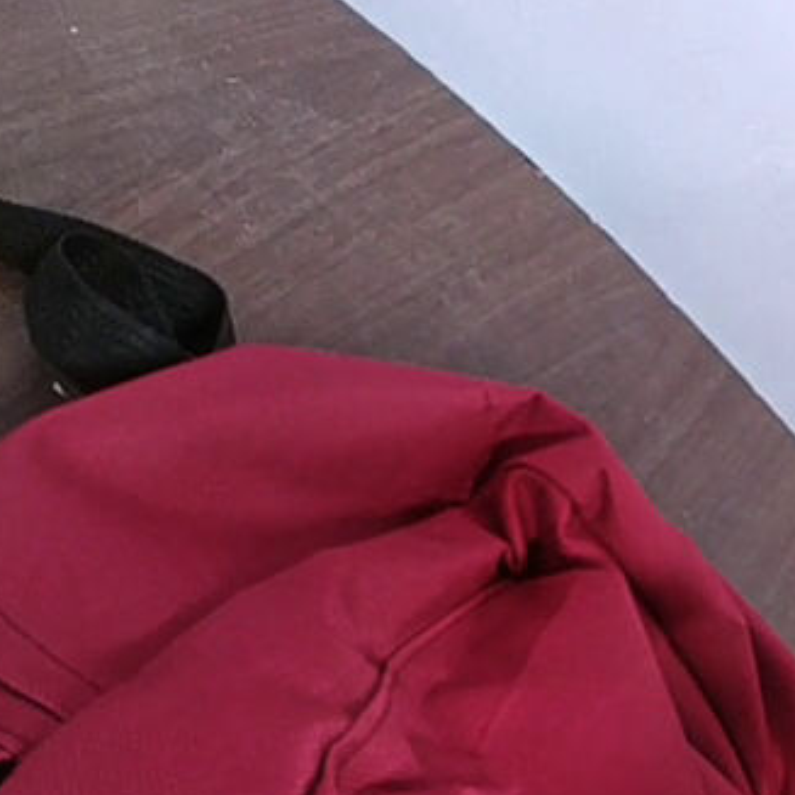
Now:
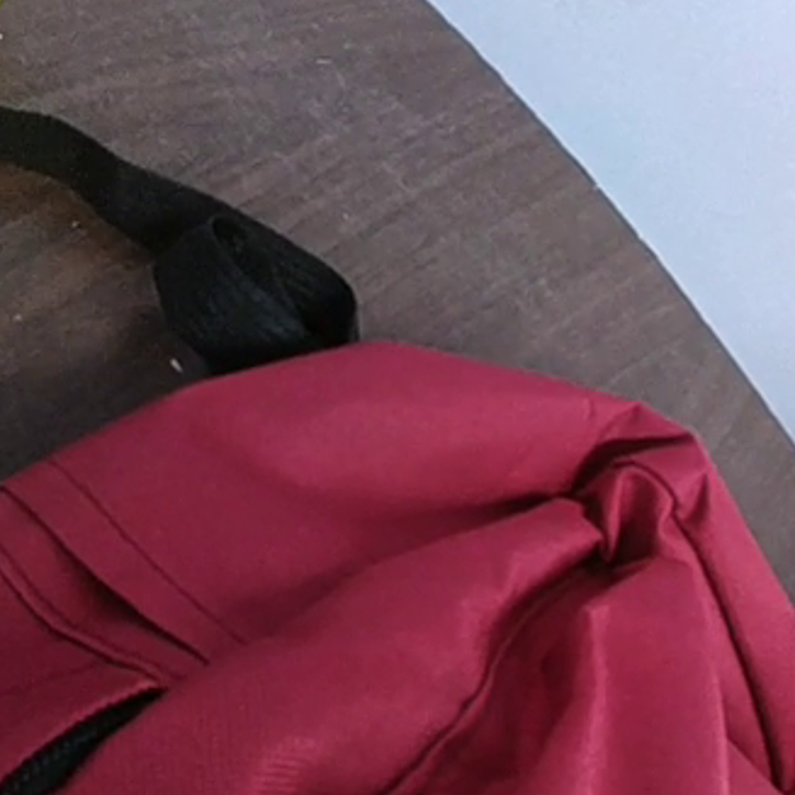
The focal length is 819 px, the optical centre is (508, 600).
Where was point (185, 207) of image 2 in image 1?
[55, 233]
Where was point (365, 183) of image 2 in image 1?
[271, 192]
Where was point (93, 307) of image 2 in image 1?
out of view
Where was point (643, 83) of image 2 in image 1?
[589, 64]
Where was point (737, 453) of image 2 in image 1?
[712, 437]
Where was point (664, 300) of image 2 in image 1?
[622, 282]
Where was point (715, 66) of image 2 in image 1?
[659, 34]
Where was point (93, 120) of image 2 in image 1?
out of view
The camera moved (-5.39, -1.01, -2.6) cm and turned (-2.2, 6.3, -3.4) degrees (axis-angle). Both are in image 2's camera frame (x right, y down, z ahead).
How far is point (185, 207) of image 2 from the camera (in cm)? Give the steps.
Match in image 1: (55, 233)
Lens distortion: too large to triangulate
Estimated depth ≈ 20.4 cm
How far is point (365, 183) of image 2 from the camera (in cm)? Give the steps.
Match in image 1: (271, 192)
Lens distortion: too large to triangulate
Estimated depth ≈ 28.1 cm
